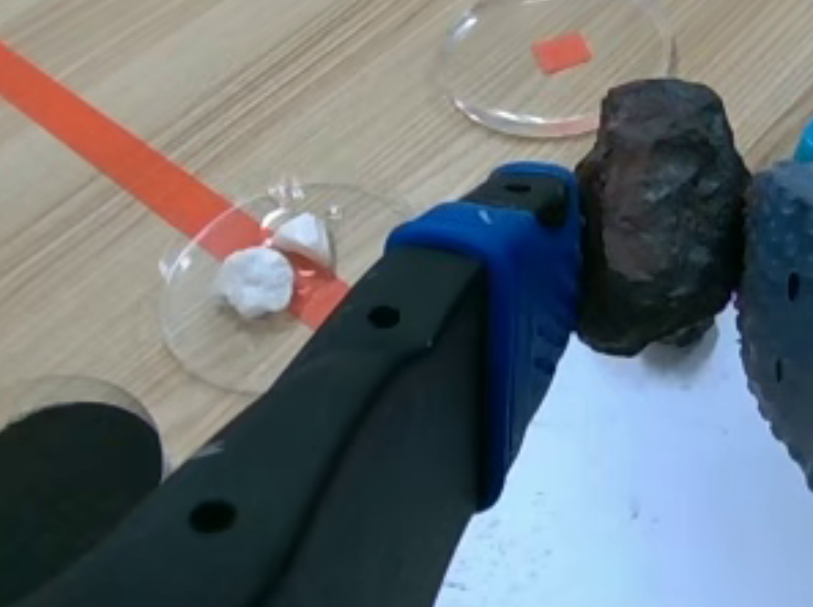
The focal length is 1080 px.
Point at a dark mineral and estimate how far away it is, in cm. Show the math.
Location: (661, 170)
Endpoints: (584, 217), (740, 217)
Size in pixels = 740 - 584 = 156 px
True size ≈ 2.1 cm
Distance from the camera = focal length × true size / size in pixels = 1080 × 2.1 / 156 = 14.5 cm
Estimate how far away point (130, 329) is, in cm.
35.8
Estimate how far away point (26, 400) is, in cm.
34.2
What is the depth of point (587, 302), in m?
0.151
